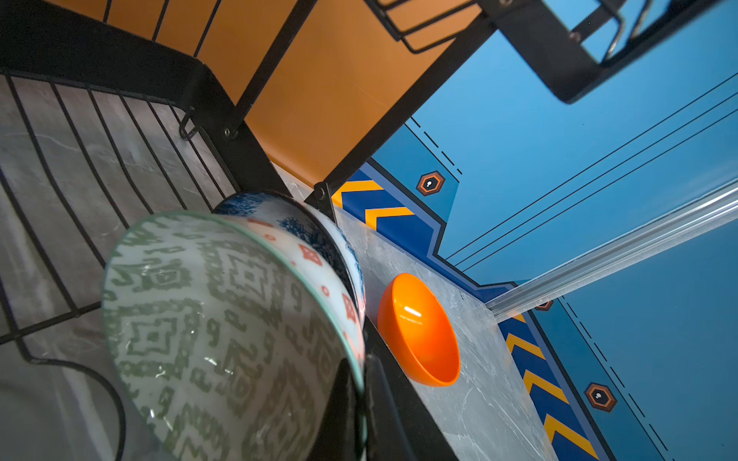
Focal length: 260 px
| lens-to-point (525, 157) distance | 411 mm |
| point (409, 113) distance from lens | 154 mm |
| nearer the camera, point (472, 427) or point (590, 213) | point (472, 427) |
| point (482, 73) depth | 322 mm |
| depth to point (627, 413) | 480 mm |
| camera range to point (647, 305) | 519 mm |
